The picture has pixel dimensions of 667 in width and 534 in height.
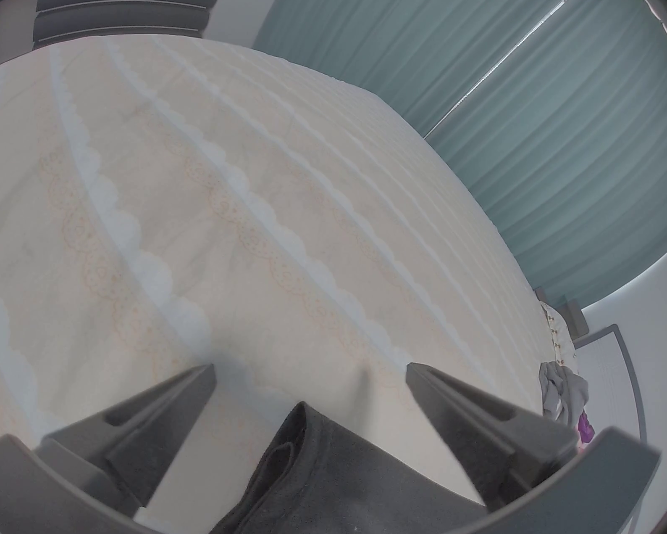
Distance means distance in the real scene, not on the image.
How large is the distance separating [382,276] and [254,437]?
14.4cm

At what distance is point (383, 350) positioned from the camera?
0.471 feet

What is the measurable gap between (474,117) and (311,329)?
1479mm

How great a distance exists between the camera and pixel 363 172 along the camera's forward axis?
0.257 m

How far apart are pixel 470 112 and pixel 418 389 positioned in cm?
148.8

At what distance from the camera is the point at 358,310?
5.76 inches

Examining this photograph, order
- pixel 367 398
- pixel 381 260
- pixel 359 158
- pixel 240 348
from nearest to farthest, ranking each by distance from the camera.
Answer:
pixel 240 348, pixel 367 398, pixel 381 260, pixel 359 158

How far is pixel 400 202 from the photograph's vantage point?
277 mm

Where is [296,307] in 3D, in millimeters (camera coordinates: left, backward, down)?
(20, -120, 23)

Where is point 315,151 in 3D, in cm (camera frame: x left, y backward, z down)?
(1.8, -21.7, -12.5)

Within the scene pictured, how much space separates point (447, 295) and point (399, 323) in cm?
10.9

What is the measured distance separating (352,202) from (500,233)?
1.425 m

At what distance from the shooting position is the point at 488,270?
1.363 ft

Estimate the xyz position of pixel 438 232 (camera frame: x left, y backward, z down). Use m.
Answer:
(-0.158, -0.311, -0.051)

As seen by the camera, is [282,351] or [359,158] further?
[359,158]

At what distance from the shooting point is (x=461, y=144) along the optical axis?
1081 millimetres

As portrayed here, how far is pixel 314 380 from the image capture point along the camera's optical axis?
0.106 metres

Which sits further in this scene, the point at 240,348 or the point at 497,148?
the point at 497,148

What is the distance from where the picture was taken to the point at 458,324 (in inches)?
8.87

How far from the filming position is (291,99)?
0.871 ft

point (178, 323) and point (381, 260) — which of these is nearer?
point (178, 323)

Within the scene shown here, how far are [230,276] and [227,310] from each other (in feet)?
0.060

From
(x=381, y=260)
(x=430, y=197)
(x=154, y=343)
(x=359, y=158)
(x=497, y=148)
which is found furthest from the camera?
(x=497, y=148)
